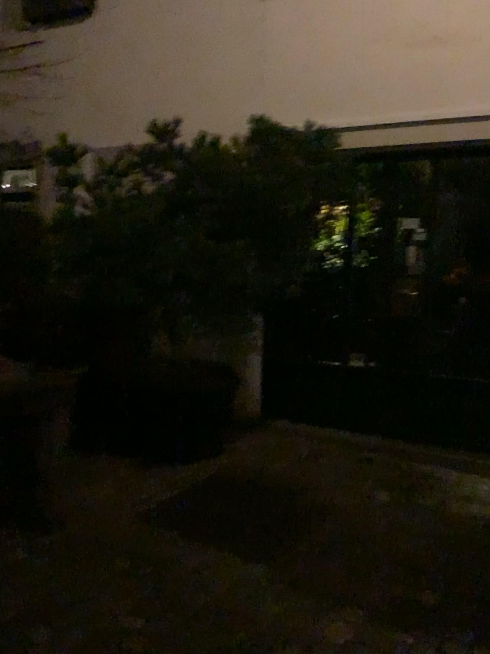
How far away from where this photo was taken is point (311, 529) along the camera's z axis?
328cm

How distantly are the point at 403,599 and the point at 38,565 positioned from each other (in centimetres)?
152

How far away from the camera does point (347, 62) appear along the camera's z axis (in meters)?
4.29

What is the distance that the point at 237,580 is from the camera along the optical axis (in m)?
2.74

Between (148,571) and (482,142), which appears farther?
(482,142)

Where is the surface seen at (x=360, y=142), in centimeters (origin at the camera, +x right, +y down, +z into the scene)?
(75, -120, 430)

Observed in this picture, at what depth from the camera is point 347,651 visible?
2.30m

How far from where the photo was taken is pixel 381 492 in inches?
148

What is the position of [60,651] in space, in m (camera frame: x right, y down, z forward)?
(-0.63, 1.10, 2.20)

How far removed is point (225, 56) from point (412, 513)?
3.33 meters

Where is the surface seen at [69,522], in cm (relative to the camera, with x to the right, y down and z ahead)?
(-85, 95, 313)

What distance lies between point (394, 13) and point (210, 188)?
173 centimetres

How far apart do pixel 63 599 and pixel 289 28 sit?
3792 millimetres

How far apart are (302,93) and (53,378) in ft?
8.77

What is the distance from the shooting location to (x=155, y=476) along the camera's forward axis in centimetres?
381

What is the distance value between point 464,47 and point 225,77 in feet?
5.39

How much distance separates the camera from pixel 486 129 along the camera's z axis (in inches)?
156

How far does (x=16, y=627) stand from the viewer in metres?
2.30

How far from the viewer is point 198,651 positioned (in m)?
2.25
